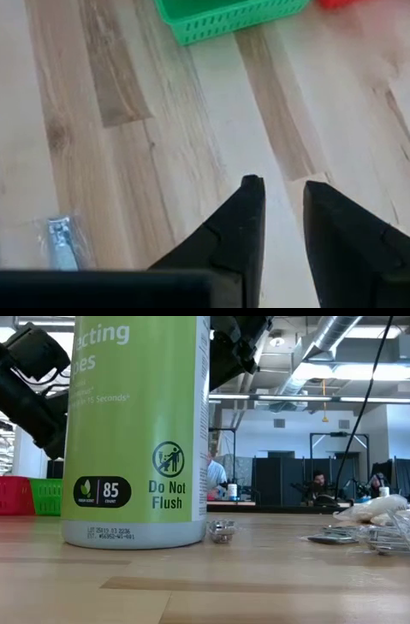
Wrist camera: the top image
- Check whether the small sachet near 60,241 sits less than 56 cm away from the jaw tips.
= yes
